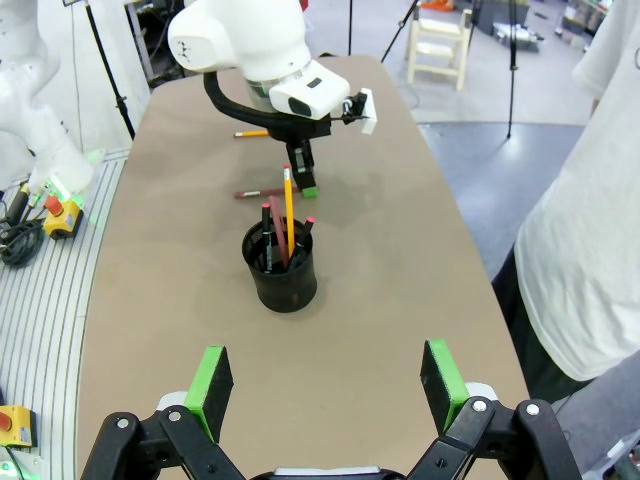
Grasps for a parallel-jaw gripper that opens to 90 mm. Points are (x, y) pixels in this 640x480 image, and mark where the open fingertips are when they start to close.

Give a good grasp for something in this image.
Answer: [[244, 270], [317, 258]]

